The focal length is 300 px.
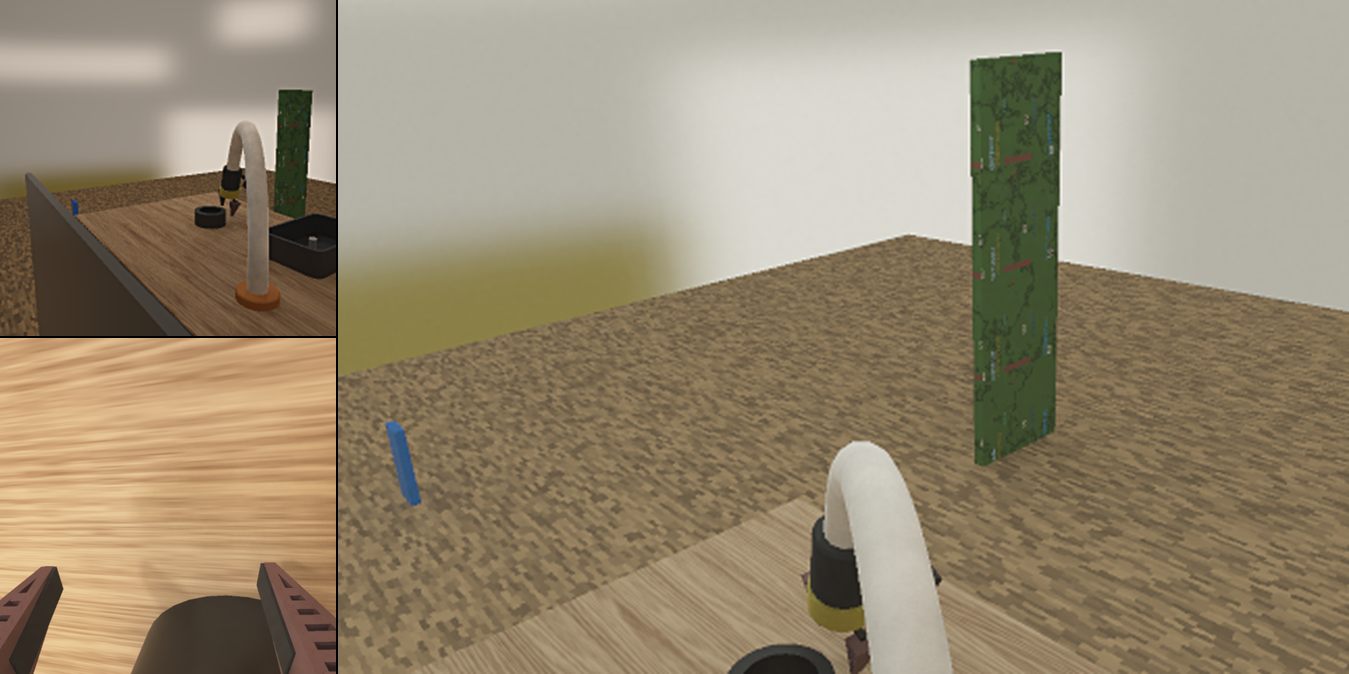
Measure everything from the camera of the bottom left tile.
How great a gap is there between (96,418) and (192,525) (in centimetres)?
5.3

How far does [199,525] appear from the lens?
0.117 meters

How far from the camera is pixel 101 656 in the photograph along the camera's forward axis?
0.186 meters

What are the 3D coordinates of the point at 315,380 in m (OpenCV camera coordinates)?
(0.041, -0.035, 0.081)

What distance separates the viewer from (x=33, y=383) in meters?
0.109

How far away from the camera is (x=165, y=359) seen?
9.1 cm

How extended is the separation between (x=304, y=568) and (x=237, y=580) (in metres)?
0.027

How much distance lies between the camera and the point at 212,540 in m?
0.119

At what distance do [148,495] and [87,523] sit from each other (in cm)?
3.4

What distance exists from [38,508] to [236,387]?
0.329 ft

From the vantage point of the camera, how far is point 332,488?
9.4 cm

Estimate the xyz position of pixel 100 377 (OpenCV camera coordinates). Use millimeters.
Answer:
(-22, -42, 100)

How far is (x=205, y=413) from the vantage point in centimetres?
9.5

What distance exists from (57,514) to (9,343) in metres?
0.067

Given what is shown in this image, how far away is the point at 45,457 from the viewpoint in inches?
4.85

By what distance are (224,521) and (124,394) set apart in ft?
0.188

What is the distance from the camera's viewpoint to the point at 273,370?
8.3cm

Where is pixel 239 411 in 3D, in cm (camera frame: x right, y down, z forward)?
(2.2, -2.9, 9.2)
